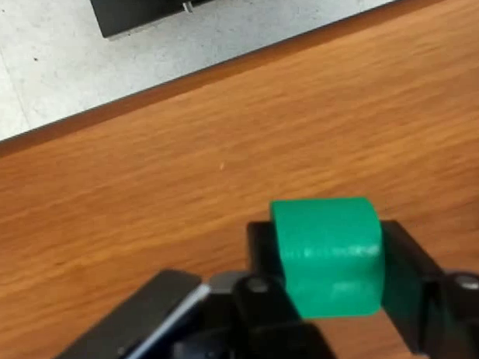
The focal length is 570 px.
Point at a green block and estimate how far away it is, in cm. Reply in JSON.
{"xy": [331, 249], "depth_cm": 15.5}
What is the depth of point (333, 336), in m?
0.259
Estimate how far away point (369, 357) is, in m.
0.259
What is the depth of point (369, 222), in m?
0.160
